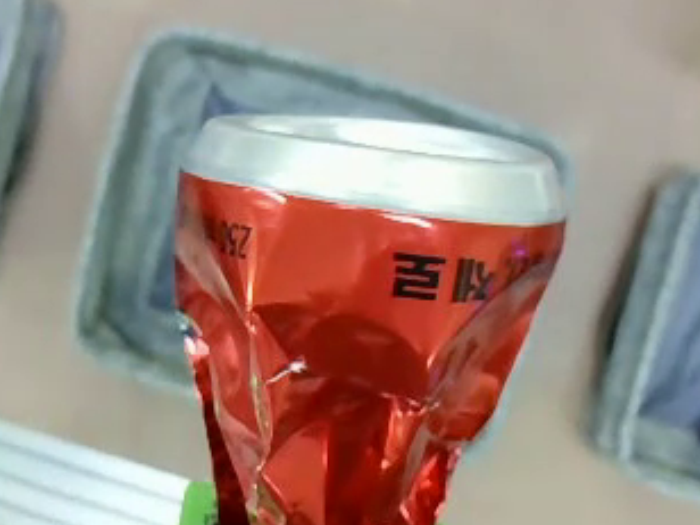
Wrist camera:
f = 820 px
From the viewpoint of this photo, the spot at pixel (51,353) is 582mm away.
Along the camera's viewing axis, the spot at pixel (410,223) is 91mm out.
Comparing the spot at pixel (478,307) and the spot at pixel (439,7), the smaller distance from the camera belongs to the spot at pixel (478,307).
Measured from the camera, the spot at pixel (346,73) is 492mm away.
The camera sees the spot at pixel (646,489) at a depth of 615mm.
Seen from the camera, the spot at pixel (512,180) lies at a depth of 97mm.
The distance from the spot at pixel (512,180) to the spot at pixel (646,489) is 593mm.
